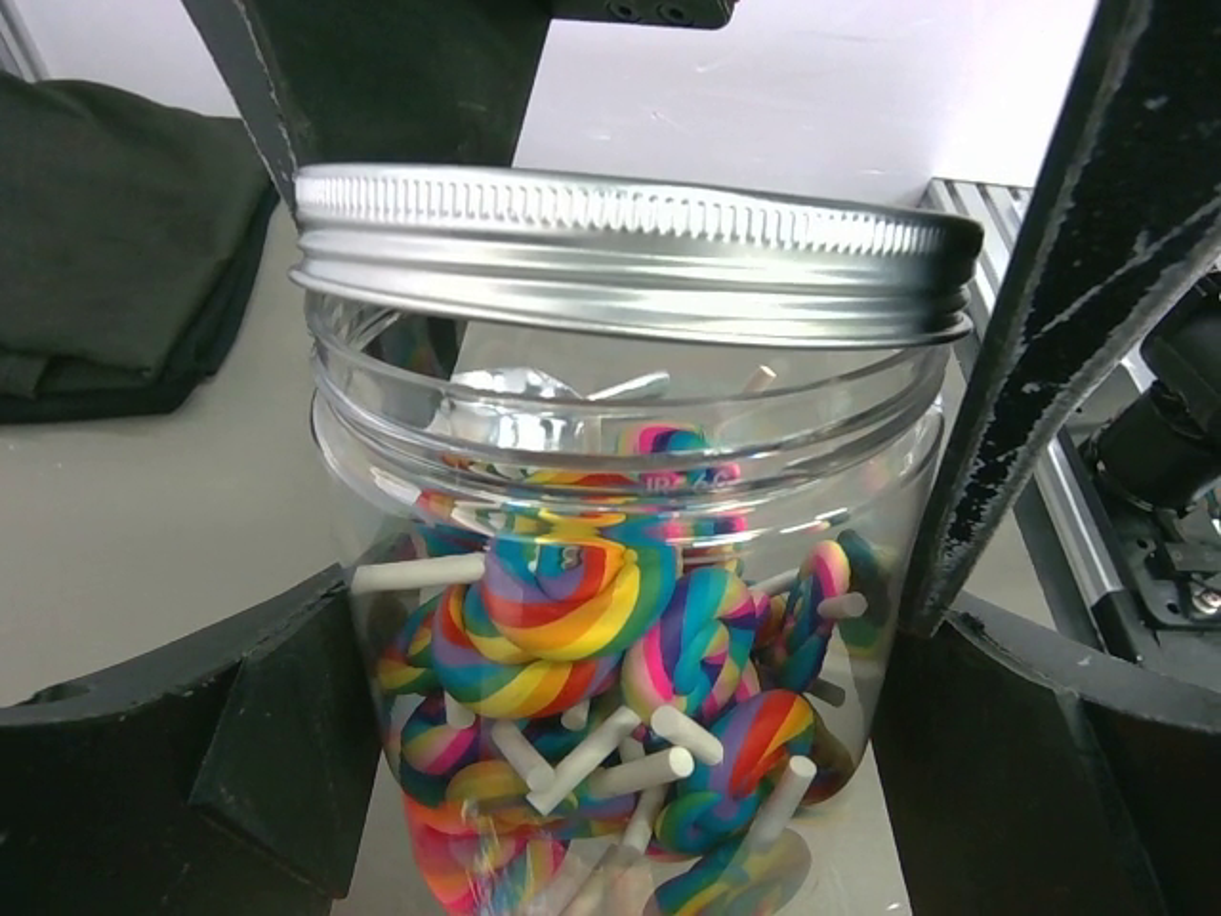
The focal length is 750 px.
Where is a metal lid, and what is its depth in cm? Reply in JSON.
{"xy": [575, 252], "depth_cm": 6.1}
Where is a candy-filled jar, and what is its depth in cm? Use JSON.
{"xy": [634, 485], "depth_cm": 7.3}
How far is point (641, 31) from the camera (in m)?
0.54
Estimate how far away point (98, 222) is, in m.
0.43
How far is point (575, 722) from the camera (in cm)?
8.6
